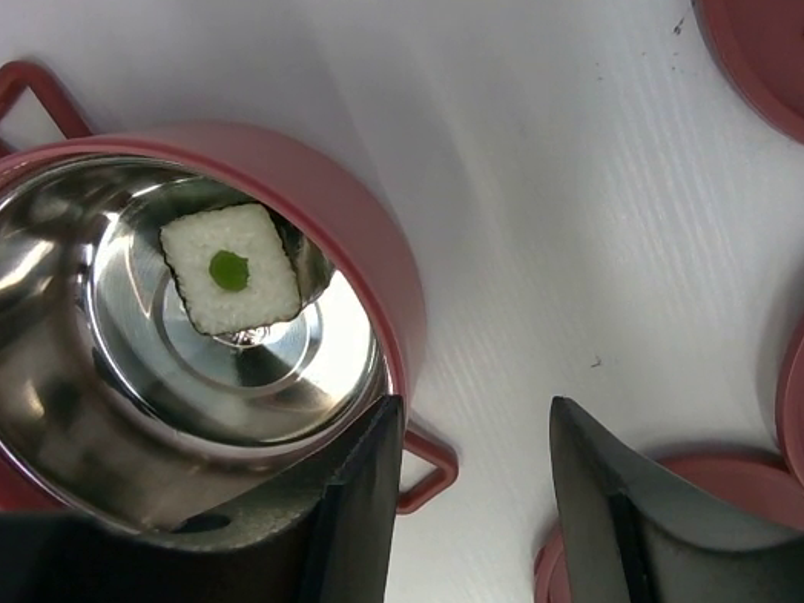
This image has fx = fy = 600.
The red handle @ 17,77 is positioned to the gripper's left.
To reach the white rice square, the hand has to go left.
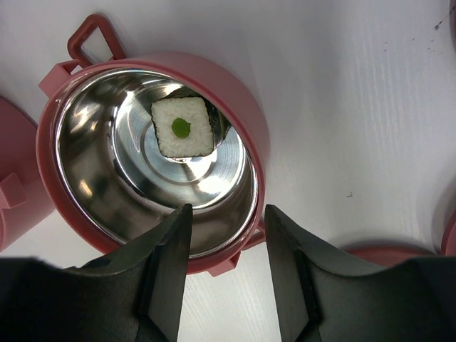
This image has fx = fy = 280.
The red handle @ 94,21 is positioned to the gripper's left.
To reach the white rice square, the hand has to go left.
